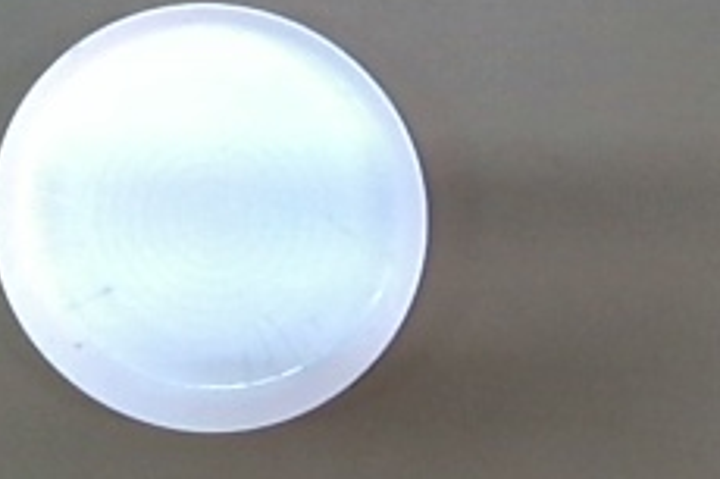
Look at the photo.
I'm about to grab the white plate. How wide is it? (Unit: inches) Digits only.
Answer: 7.2
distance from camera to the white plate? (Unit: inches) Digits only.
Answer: 20.7
